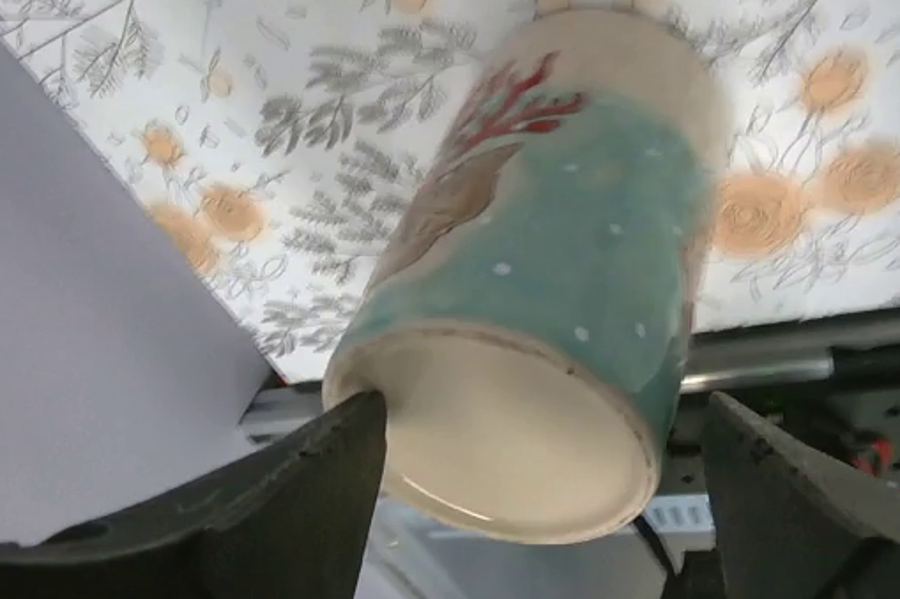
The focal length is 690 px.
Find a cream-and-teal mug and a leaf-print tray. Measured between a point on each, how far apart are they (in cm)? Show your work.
Cream-and-teal mug: at (520, 331), depth ≈ 12.3 cm
Leaf-print tray: at (260, 46), depth ≈ 24.7 cm
Offset in the image plane ≈ 14.0 cm
Depth offset = 24.7 − 12.3 = 12.4 cm
Distance = √(offset in the image plane² + depth offset²) = √(14.0² + 12.4²) = 18.7 cm
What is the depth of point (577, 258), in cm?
13.8
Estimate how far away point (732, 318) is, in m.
0.29
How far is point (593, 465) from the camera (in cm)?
13.9
